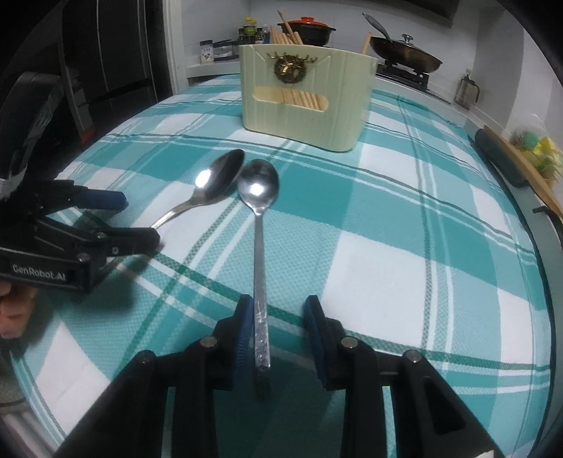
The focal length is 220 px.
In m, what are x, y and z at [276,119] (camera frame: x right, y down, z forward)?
(-0.002, -0.154, 0.236)

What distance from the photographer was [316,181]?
7.80 inches

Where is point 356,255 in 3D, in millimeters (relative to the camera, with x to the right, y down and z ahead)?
(57, 8, 148)

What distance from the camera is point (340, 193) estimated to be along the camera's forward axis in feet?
0.619

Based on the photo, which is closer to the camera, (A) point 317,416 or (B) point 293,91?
(A) point 317,416

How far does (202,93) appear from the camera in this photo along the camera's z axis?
436 millimetres

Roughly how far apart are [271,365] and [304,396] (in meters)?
0.026

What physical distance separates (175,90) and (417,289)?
96.3cm

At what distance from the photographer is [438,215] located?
0.582 ft

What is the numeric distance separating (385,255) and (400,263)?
1.4 cm

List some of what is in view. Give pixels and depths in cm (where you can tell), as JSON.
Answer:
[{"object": "small spoon", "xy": [258, 185], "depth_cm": 16.9}, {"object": "large spoon", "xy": [220, 178], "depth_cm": 16.8}, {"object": "wok", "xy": [404, 56]}]

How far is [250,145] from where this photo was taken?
0.239 m

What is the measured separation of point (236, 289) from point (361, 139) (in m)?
0.262

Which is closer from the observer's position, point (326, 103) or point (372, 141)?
point (326, 103)

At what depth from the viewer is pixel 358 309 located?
12.4 centimetres

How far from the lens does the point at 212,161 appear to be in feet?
0.720

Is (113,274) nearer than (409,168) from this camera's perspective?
Yes

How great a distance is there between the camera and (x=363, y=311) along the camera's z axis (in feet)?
0.404
